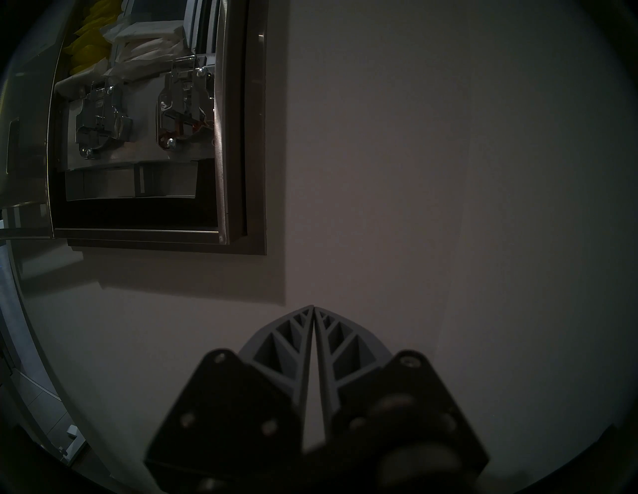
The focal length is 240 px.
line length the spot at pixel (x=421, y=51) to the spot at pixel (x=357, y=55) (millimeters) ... 77
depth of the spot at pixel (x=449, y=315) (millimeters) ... 320
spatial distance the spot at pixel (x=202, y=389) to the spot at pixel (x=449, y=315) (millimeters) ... 342
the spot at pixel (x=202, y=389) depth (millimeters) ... 63
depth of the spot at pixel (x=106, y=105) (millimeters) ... 233
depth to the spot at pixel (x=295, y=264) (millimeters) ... 318
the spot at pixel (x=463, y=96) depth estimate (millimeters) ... 257
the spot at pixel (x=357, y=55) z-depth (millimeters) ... 255
